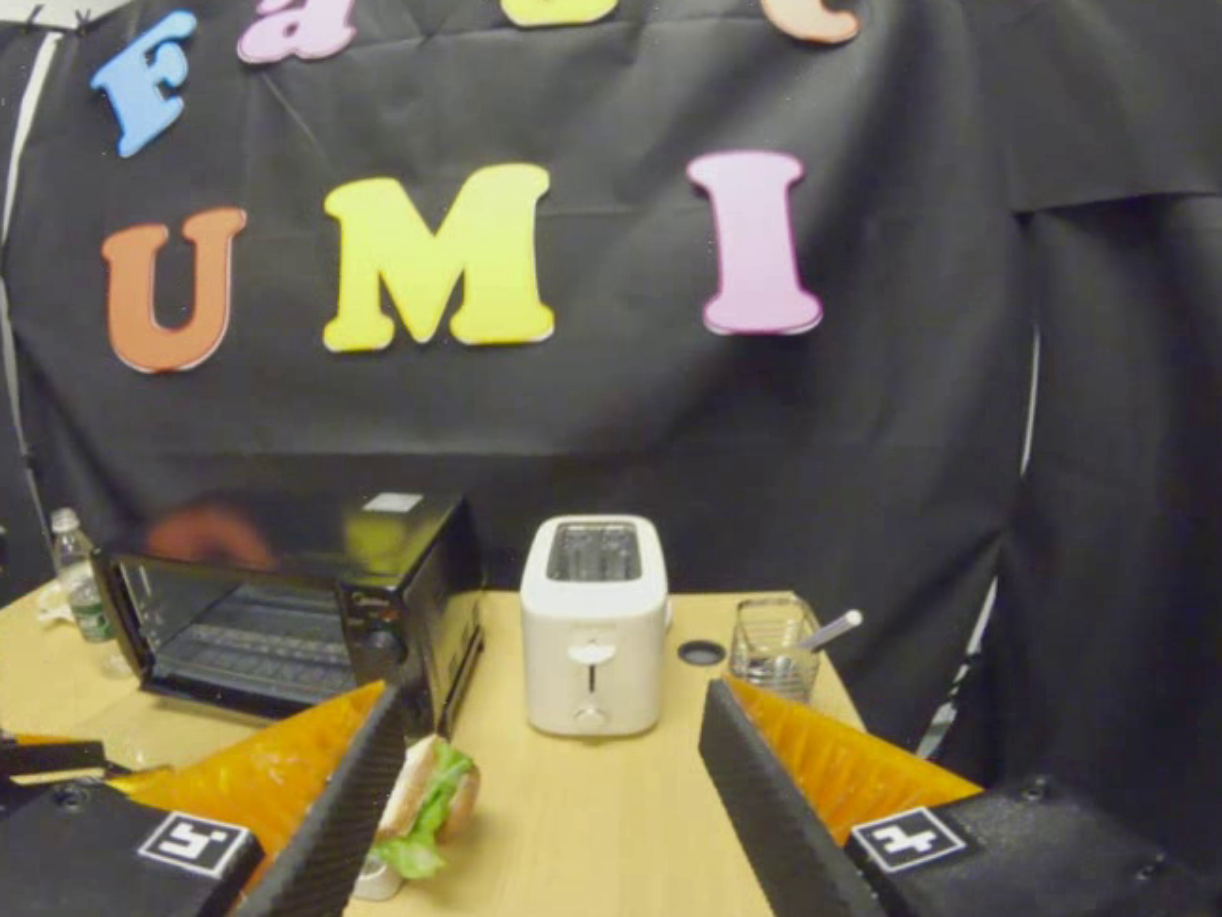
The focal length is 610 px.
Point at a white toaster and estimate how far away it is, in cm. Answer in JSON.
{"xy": [593, 576], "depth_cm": 56.7}
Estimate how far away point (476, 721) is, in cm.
54.6
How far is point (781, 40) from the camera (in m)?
0.645
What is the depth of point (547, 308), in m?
0.820
